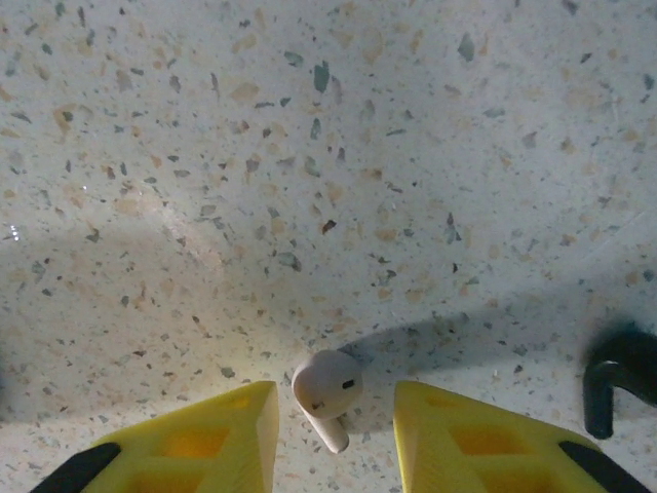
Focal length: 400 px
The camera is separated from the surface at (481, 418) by 7.0 cm.
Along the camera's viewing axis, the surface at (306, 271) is 9.1 cm out.
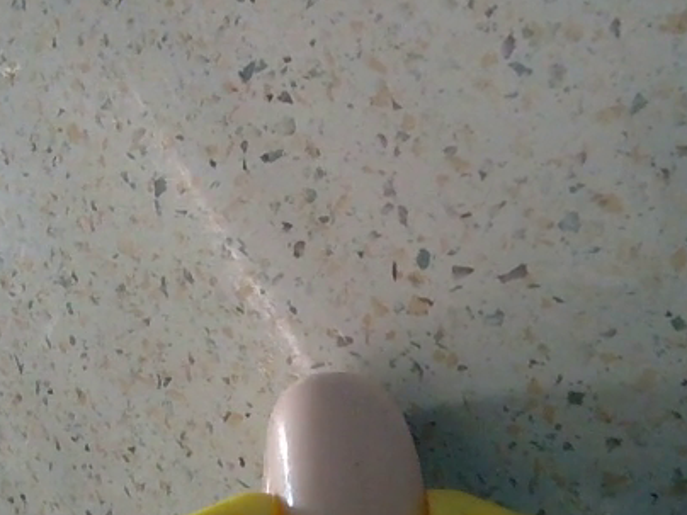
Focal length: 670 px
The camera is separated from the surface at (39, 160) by 15.4 cm.
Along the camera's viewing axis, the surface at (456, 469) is 11.6 cm out.
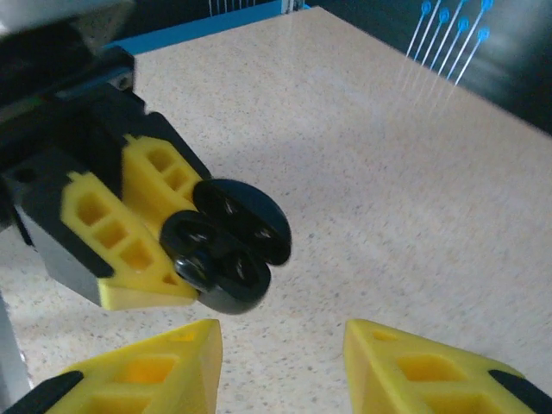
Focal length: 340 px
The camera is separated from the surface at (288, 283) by 33.7 cm.
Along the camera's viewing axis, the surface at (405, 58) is 63.6 cm out.
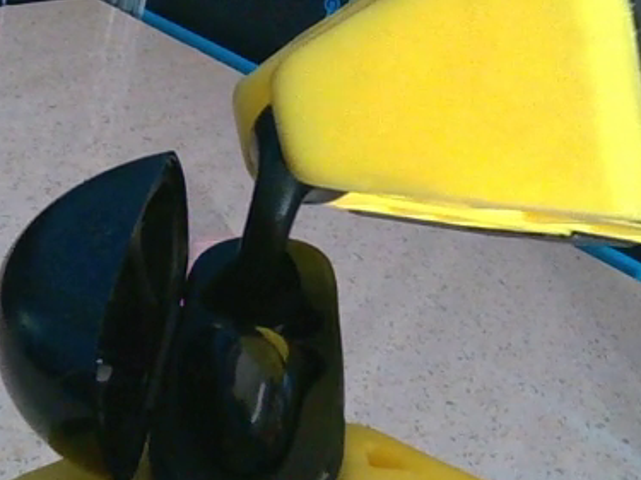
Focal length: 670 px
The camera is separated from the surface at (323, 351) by 8.0 cm.
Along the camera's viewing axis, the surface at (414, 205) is 9.6 cm out.
